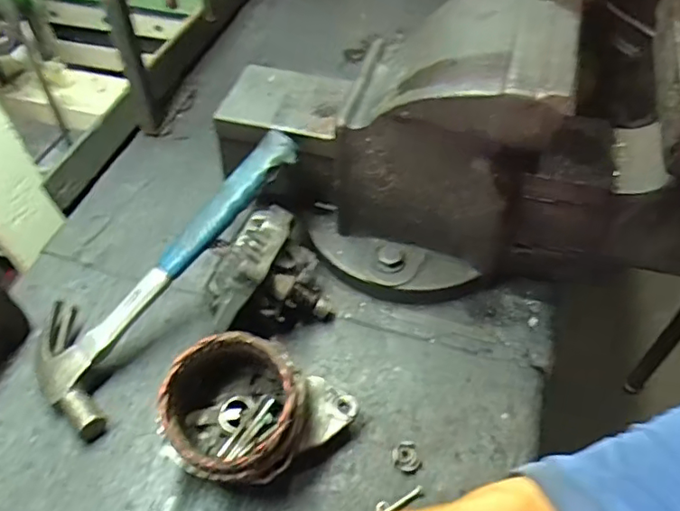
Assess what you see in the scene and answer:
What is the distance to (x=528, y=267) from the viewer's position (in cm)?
61.7

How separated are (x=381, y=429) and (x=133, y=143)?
0.531 metres

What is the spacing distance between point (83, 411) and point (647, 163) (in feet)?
1.848

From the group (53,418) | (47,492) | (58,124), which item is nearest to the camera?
(47,492)

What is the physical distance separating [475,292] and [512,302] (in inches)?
1.62

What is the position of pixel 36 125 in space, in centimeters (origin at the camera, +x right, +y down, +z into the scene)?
(-57.1, -24.6, 105.5)

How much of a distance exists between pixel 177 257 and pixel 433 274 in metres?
0.265

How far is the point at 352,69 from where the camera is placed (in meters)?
0.938

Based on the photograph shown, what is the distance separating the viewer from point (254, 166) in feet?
1.817

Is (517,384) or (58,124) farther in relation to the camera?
(58,124)

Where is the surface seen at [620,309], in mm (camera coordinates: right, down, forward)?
(344, 66, 686)

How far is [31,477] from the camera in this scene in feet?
1.650

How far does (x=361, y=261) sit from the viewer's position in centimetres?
61.7

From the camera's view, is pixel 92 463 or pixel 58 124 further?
pixel 58 124

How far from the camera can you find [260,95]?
59.6 centimetres

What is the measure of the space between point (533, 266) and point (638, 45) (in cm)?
127.9

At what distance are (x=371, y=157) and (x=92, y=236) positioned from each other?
1.234ft

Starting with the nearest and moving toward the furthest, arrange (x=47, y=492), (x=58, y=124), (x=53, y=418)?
1. (x=47, y=492)
2. (x=53, y=418)
3. (x=58, y=124)

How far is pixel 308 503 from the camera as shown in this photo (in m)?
0.492

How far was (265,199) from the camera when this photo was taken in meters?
0.667

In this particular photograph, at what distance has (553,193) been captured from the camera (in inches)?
20.94

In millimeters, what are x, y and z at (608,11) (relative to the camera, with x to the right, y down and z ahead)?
(683, -622, 1427)

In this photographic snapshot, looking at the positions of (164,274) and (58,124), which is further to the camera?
(58,124)
